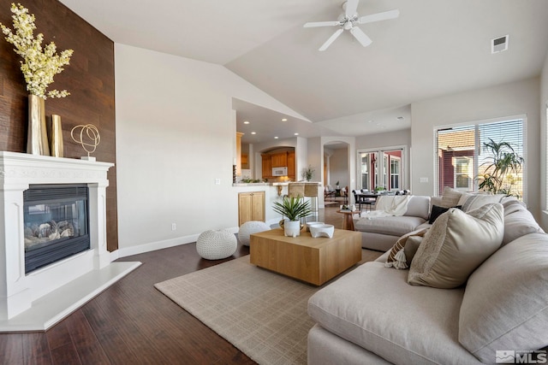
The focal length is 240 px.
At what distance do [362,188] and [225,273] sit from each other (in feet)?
27.2

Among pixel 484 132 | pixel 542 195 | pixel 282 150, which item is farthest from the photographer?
pixel 282 150

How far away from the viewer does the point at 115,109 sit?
11.7 ft

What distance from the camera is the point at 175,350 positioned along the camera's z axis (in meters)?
1.63

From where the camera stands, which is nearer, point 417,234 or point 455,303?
point 455,303

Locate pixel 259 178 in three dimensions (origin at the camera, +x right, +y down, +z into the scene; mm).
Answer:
(-662, -201, 11312)

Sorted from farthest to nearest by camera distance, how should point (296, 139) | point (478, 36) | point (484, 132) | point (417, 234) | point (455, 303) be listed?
point (296, 139) → point (484, 132) → point (478, 36) → point (417, 234) → point (455, 303)

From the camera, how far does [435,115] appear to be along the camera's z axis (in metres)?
5.17

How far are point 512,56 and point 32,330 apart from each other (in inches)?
258

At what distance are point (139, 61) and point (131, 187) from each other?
200cm

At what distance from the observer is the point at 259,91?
5730 mm

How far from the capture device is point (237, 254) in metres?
3.72

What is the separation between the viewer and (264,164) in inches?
439

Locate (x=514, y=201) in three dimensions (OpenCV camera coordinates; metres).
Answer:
(2.01, 0.16, 2.02)

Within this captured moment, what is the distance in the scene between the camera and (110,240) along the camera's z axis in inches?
136

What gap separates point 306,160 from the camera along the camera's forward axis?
970 centimetres

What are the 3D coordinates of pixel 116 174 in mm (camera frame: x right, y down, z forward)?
(-2330, -114, 3582)

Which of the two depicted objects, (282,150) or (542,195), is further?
(282,150)

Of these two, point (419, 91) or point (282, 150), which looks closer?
point (419, 91)

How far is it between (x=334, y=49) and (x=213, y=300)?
13.7 feet

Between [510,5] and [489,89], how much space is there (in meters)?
2.13

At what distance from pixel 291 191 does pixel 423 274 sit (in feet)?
16.5

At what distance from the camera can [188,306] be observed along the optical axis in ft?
7.09
